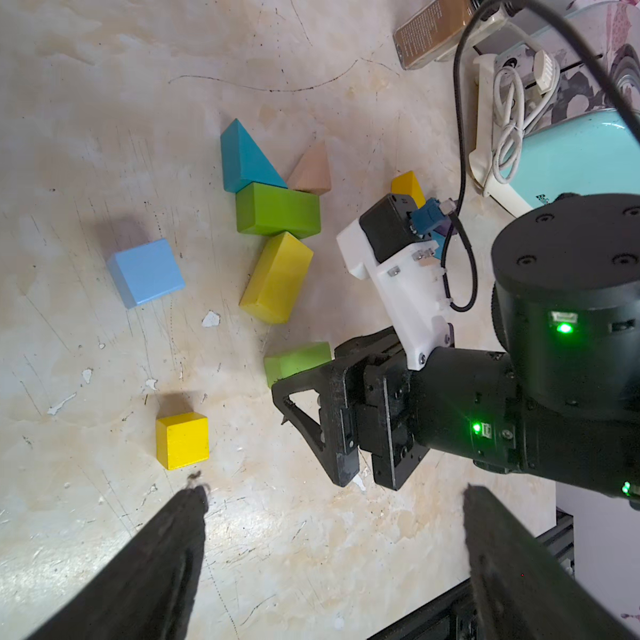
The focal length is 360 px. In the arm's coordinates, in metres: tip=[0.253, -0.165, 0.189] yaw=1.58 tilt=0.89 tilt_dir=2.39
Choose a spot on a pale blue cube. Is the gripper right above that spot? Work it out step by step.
Pale blue cube: at (144, 268)
Spot straight below the gripper: (152, 421)
Offset right in the picture ≈ -0.015 m
Offset up in the picture ≈ 0.086 m
Picture right, in the arm's axes = (cos(yaw), sin(yaw)) = (cos(1.58), sin(1.58)) = (-0.009, 1.000)
Picture up, in the arm's axes = (-sin(yaw), cos(yaw)) = (-1.000, -0.009)
Move = offset right · picture right + offset up · picture up = -0.015 · (-0.009, 1.000) + 0.086 · (-1.000, -0.009) = (-0.086, -0.016) m
Goal = tip + move = (0.253, -0.165) + (-0.086, -0.016) = (0.167, -0.181) m
Length of the move = √((-0.086)² + (-0.016)²) = 0.087 m
Lined up (within 0.02 m)? 0.087 ≥ 0.02, so no
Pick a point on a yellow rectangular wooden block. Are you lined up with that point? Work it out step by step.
Yellow rectangular wooden block: at (276, 281)
Spot straight below the gripper: (152, 421)
Offset right in the picture ≈ 0.075 m
Offset up in the picture ≈ 0.090 m
Picture right, in the arm's axes = (cos(yaw), sin(yaw)) = (cos(1.58), sin(1.58)) = (-0.009, 1.000)
Picture up, in the arm's axes = (-sin(yaw), cos(yaw)) = (-1.000, -0.009)
Move = offset right · picture right + offset up · picture up = 0.075 · (-0.009, 1.000) + 0.090 · (-1.000, -0.009) = (-0.091, 0.074) m
Goal = tip + move = (0.253, -0.165) + (-0.091, 0.074) = (0.162, -0.091) m
Length of the move = √((-0.091)² + 0.074²) = 0.117 m
Lined up (within 0.02 m)? 0.117 ≥ 0.02, so no
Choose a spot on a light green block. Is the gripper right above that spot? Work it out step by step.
Light green block: at (272, 209)
Spot straight below the gripper: (152, 421)
Offset right in the picture ≈ 0.068 m
Offset up in the picture ≈ 0.139 m
Picture right, in the arm's axes = (cos(yaw), sin(yaw)) = (cos(1.58), sin(1.58)) = (-0.009, 1.000)
Picture up, in the arm's axes = (-sin(yaw), cos(yaw)) = (-1.000, -0.009)
Move = offset right · picture right + offset up · picture up = 0.068 · (-0.009, 1.000) + 0.139 · (-1.000, -0.009) = (-0.140, 0.067) m
Goal = tip + move = (0.253, -0.165) + (-0.140, 0.067) = (0.113, -0.098) m
Length of the move = √((-0.140)² + 0.067²) = 0.155 m
Lined up (within 0.02 m)? 0.155 ≥ 0.02, so no
